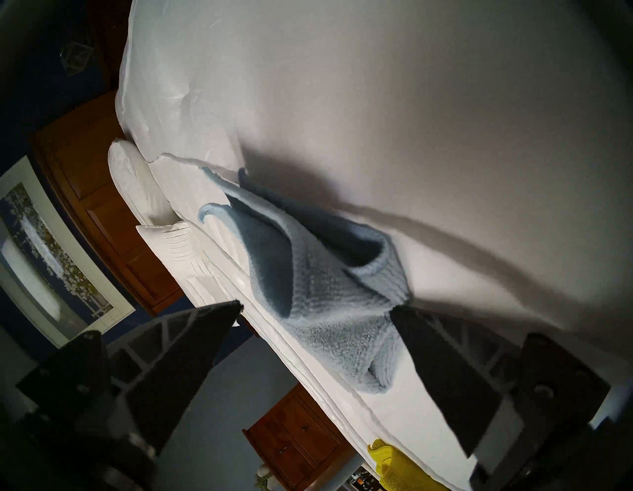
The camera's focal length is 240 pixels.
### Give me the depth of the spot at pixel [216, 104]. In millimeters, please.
147 mm.

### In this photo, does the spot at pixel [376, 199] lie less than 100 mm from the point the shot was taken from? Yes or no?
Yes.

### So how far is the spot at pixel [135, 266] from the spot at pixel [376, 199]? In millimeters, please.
2144 mm.

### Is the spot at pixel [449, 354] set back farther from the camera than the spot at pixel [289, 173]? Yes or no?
No.

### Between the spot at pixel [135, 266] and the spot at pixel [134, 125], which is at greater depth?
The spot at pixel [135, 266].

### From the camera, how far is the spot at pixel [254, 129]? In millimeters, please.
122 mm.

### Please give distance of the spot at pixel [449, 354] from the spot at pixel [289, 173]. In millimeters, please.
99 mm.

